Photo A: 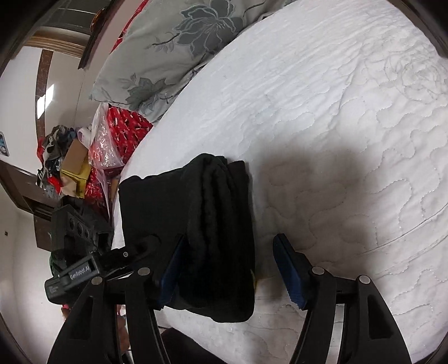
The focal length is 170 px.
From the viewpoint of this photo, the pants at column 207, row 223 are 11.8 centimeters away.
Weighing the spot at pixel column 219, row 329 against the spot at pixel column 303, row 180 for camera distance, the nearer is the spot at pixel column 303, row 180.
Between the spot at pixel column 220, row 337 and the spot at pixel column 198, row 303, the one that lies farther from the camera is the spot at pixel column 220, row 337.
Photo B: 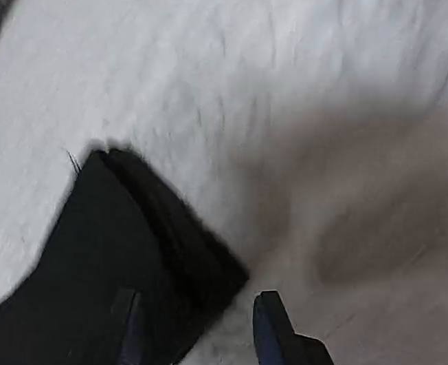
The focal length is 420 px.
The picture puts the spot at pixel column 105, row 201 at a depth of 20.5 centimeters.
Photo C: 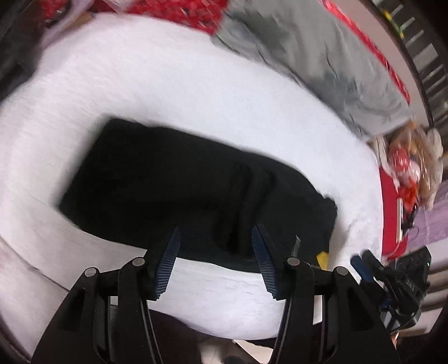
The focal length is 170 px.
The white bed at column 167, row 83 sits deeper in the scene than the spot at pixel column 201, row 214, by 4.3 centimeters.
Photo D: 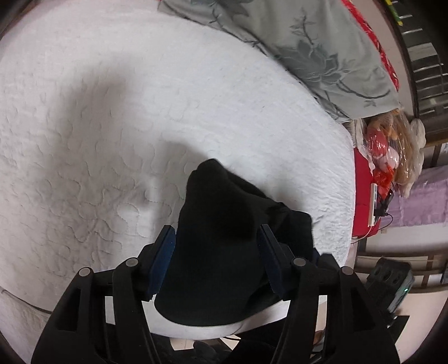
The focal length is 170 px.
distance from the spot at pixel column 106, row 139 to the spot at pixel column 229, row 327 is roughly 30.1 centimeters
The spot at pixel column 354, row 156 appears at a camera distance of 57.0 centimeters.
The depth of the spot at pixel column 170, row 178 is 17.0 centimeters.
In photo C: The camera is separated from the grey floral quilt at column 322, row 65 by 28.3 centimeters.
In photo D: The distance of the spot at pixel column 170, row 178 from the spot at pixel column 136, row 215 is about 5.0 centimeters.
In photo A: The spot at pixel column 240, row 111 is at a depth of 17.5 centimeters.
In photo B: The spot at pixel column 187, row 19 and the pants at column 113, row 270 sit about 12.4 centimeters from each other.
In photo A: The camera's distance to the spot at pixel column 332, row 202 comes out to 9.3 centimeters.
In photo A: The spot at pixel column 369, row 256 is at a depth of 6.8 centimeters.
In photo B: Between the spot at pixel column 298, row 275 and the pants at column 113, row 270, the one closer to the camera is the spot at pixel column 298, row 275.
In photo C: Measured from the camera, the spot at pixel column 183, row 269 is 16.9 centimeters away.
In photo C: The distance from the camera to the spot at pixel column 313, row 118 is 33.2 centimeters.
